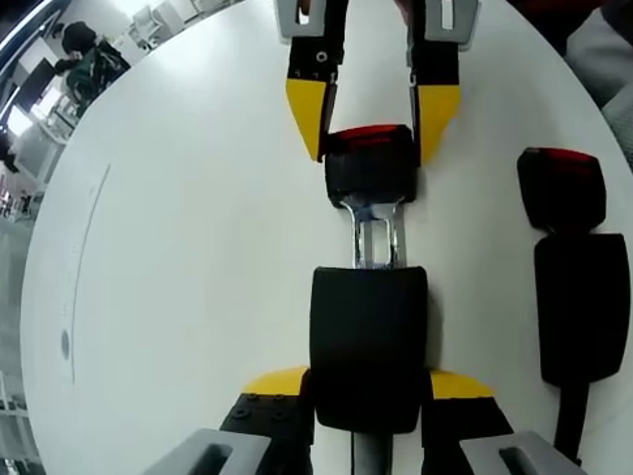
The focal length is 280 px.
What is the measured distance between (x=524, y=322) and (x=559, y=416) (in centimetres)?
6.2

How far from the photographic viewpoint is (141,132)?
300 mm

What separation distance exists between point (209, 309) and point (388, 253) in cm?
11.9

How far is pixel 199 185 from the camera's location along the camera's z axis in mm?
211

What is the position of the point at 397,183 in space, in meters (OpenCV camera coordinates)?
(0.041, -0.028, 0.134)

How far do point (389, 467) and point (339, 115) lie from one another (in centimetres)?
22.5

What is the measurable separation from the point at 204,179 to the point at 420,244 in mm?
173

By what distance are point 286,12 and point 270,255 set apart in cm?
13.6

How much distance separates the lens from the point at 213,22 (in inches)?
16.16

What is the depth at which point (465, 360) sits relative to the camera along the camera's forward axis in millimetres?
111

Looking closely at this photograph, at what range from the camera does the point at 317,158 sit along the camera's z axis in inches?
5.97

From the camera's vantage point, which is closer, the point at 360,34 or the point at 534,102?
the point at 534,102

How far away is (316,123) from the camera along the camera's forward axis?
0.135 meters

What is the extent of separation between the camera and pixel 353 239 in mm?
151

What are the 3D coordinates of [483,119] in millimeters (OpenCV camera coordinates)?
(111, -83, 152)

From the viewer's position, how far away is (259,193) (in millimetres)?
186

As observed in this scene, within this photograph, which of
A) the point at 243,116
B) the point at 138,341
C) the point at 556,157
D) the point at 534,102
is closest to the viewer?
the point at 556,157

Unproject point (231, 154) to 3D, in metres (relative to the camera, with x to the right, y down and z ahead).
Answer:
(-0.071, -0.066, 0.211)

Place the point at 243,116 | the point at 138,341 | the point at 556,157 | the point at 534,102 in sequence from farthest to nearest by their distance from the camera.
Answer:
1. the point at 243,116
2. the point at 138,341
3. the point at 534,102
4. the point at 556,157

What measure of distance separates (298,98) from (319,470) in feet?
0.651

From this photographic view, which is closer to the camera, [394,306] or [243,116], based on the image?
[394,306]

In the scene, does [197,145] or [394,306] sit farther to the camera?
[197,145]

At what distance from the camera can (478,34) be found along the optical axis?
18.6 centimetres
